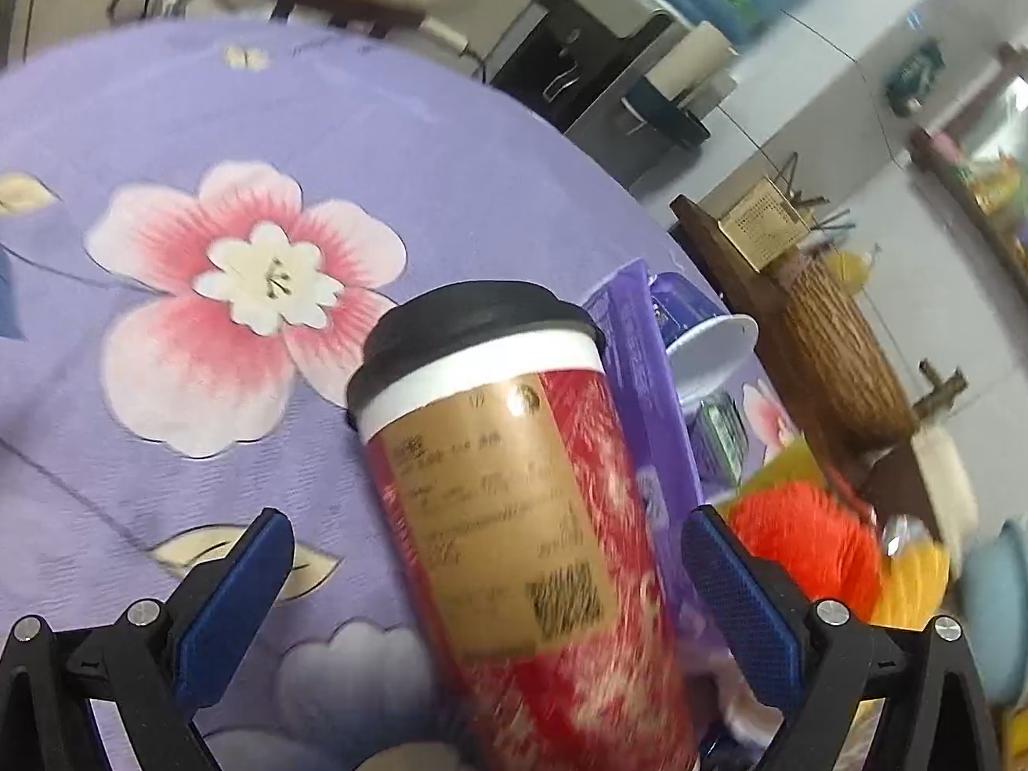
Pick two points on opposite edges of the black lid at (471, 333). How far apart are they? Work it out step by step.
Real size ≈ 6.4 cm
Edge pixels: (359, 367), (573, 304)
Apparent size = √((573 - 359)² + (367 - 304)²) = 223 px
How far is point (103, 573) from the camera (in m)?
0.10
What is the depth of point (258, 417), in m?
0.16
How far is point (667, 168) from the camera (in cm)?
92.7
